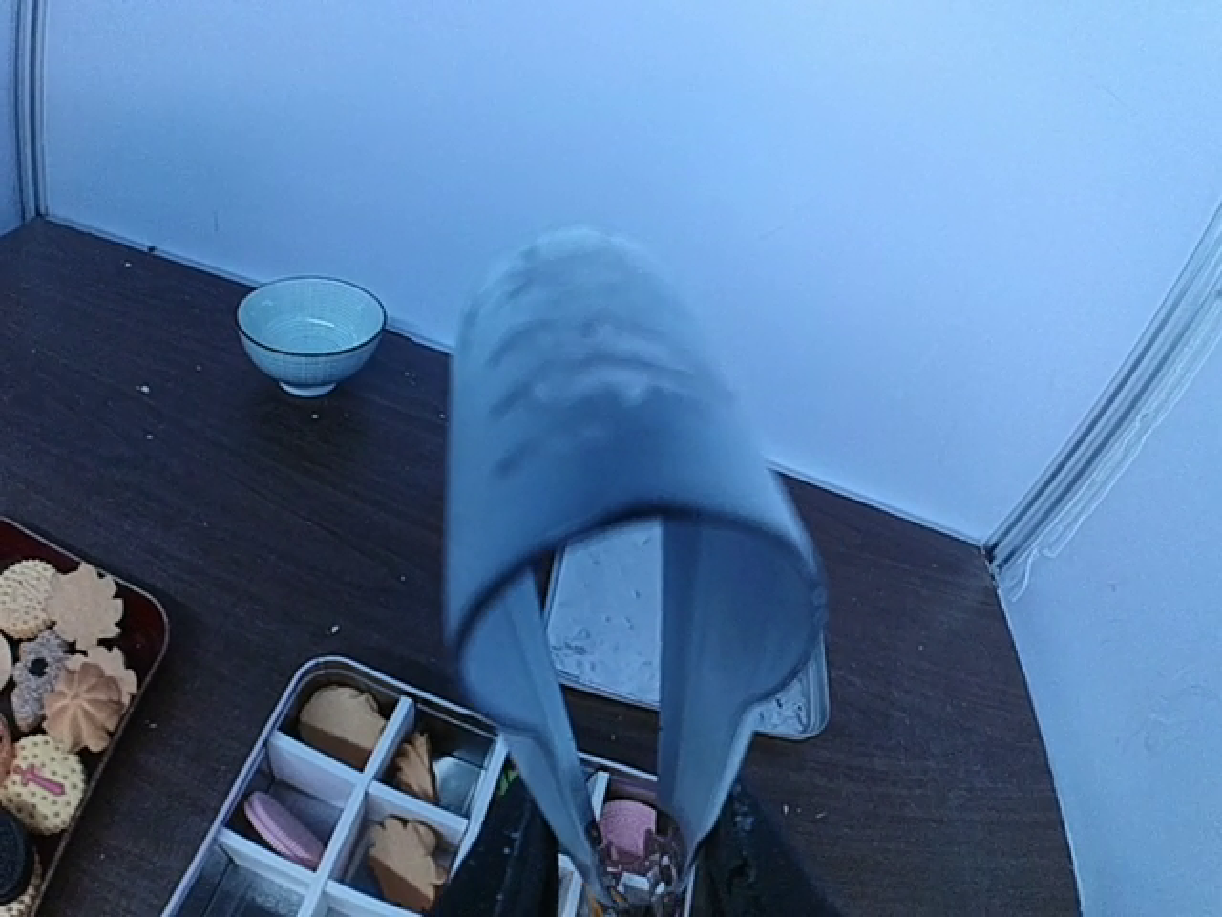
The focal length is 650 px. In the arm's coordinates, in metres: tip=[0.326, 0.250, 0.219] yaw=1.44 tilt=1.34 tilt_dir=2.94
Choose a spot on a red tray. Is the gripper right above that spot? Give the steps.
Red tray: pixel (142, 640)
Going straight down, the gripper lands: below the image
Gap right in the image ≈ -0.198 m
Gap up in the image ≈ 0.106 m
Image right, in the arm's axes = (cos(yaw), sin(yaw)) = (cos(1.44), sin(1.44)) = (0.130, 0.991)
Image up, in the arm's axes = (-sin(yaw), cos(yaw)) = (-0.991, 0.130)
Move = gap right · image right + gap up · image up = -0.198 · (0.130, 0.991) + 0.106 · (-0.991, 0.130) = (-0.131, -0.182) m
Target = tip + move = (0.326, 0.250) + (-0.131, -0.182) = (0.195, 0.068) m
Length of the move = √((-0.131)² + (-0.182)²) = 0.224 m
Lined up (within 0.02 m)? 0.224 ≥ 0.02, so no
